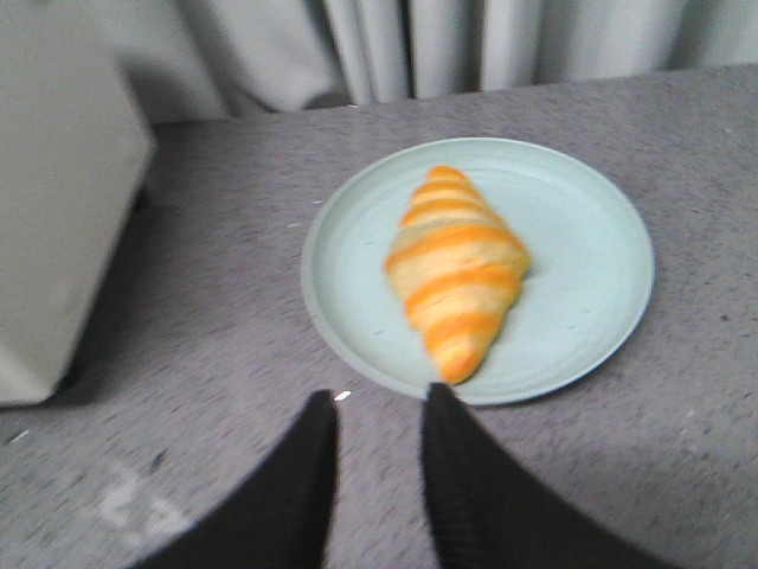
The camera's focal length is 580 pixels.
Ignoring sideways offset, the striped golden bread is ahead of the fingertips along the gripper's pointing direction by 19.6 cm.
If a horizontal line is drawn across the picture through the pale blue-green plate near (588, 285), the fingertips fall below it.
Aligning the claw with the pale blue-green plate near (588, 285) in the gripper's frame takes 12.3 cm right and 5.7 cm down.
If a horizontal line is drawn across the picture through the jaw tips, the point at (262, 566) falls below it.
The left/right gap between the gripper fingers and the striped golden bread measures 4.2 cm right.
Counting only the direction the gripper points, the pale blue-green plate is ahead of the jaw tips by 21.9 cm.
